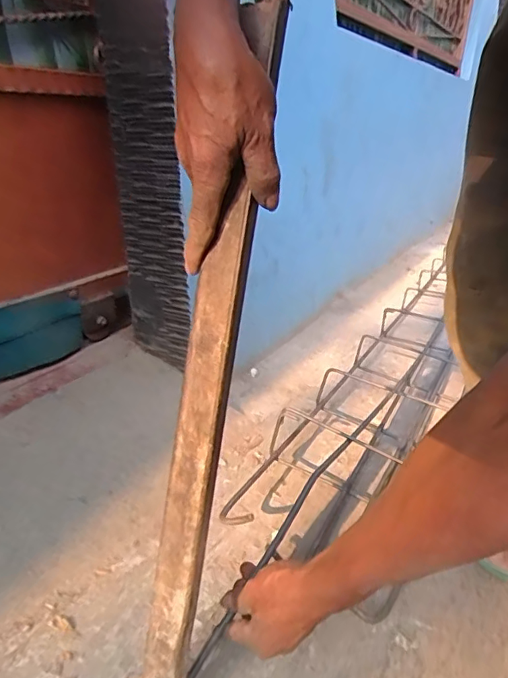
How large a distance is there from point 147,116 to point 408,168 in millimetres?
1769

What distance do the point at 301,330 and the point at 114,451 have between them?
2.434ft

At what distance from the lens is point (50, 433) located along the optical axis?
0.79 metres

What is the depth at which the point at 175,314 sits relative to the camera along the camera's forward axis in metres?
0.98

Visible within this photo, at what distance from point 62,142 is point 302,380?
78.4cm

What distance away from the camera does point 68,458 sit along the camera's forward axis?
76.2cm

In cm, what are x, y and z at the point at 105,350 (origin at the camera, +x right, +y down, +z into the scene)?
(-30.0, 2.4, 103.8)

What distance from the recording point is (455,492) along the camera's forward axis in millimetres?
286

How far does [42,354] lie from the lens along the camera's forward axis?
943 mm

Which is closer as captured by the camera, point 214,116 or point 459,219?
point 214,116

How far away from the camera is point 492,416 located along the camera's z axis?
0.926ft

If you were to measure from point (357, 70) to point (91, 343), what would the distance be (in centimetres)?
129.1

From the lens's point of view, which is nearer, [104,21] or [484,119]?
[484,119]

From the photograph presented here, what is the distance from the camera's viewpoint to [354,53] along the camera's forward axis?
1.65 meters

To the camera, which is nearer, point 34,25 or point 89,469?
point 89,469

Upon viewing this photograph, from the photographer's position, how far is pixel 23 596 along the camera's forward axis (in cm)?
59.1

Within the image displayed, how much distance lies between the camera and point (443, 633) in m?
0.58

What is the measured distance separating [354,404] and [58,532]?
1.998ft

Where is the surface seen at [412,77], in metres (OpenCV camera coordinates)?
(0.658, -1.080, 2.118)

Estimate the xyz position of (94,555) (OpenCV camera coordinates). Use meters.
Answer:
(-0.202, 0.275, 0.650)

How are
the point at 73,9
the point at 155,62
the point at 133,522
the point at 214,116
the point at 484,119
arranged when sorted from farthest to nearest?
the point at 73,9 > the point at 155,62 > the point at 133,522 > the point at 484,119 > the point at 214,116

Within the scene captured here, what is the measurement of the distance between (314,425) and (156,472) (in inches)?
12.25

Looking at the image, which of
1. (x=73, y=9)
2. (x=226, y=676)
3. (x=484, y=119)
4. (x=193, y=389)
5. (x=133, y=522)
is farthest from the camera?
(x=73, y=9)
